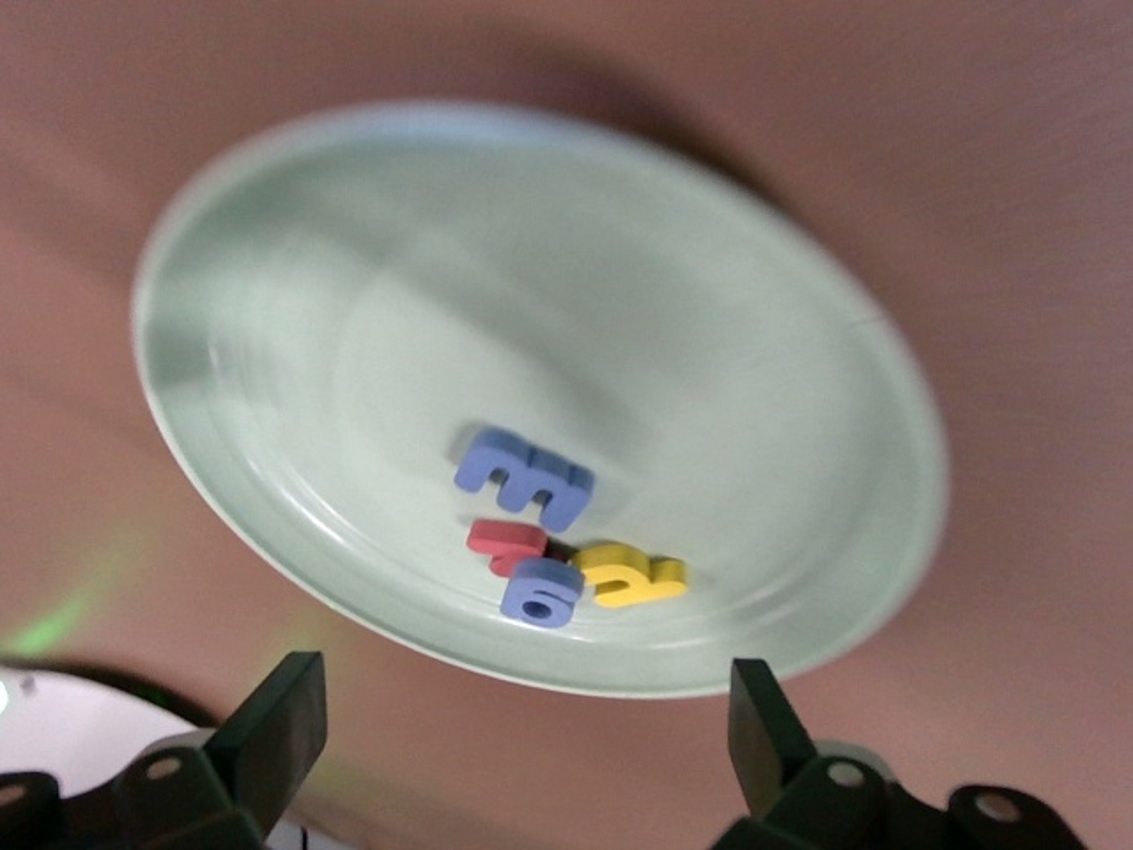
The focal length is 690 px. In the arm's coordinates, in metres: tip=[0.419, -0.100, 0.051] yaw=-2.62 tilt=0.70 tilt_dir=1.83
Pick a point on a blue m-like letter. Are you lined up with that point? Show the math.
Blue m-like letter: at (521, 479)
Where the gripper would land, going straight down: (572, 529)
Gap right in the image ≈ -0.015 m
Gap up in the image ≈ 0.018 m
Image right, in the arm's axes = (cos(yaw), sin(yaw)) = (cos(-2.62), sin(-2.62)) = (-0.867, -0.498)
Image up, in the arm's axes = (-sin(yaw), cos(yaw)) = (0.498, -0.867)
Move = gap right × image right + gap up × image up = -0.015 × (-0.867, -0.498) + 0.018 × (0.498, -0.867) = (0.022, -0.008) m
New position = tip + move = (0.419, -0.100) + (0.022, -0.008) = (0.441, -0.108) m
Length of the move = √(0.022² + (-0.008)²) = 0.023 m
Lined up (within 0.02 m)? 0.023 ≥ 0.02, so no
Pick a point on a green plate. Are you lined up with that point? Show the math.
Green plate: at (531, 284)
Where the gripper would land, going straight down: (572, 529)
Gap right in the image ≈ -0.009 m
Gap up in the image ≈ 0.078 m
Image right, in the arm's axes = (cos(yaw), sin(yaw)) = (cos(-2.62), sin(-2.62)) = (-0.867, -0.498)
Image up, in the arm's axes = (-sin(yaw), cos(yaw)) = (0.498, -0.867)
Move = gap right × image right + gap up × image up = -0.009 × (-0.867, -0.498) + 0.078 × (0.498, -0.867) = (0.047, -0.063) m
New position = tip + move = (0.419, -0.100) + (0.047, -0.063) = (0.466, -0.163) m
Length of the move = √(0.047² + (-0.063)²) = 0.079 m
Lined up (within 0.02 m)? 0.079 ≥ 0.02, so no
